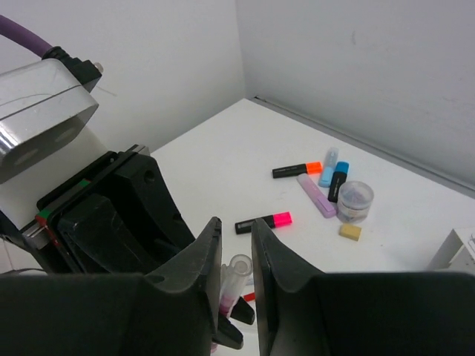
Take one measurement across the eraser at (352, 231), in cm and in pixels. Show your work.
True size: about 3.1 cm
Opposite edges: (341, 228), (359, 234)
Size in pixels = sqrt((359 - 341)^2 + (234 - 228)^2) = 19 px
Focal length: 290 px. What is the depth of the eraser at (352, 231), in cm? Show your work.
Depth = focal length * true size / size in pixels = 290 * 3.1 / 19 = 47.3 cm
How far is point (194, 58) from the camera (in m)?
0.822
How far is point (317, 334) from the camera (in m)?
0.048
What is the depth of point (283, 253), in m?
0.096
